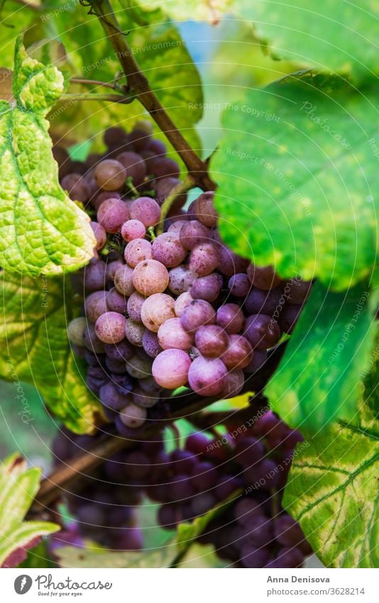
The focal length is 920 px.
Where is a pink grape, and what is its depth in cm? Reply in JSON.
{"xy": [207, 376], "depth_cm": 35.3}
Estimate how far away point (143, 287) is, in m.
0.367
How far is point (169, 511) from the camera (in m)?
0.489
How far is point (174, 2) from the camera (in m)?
0.371
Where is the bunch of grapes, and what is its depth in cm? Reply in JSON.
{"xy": [165, 288], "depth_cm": 36.8}
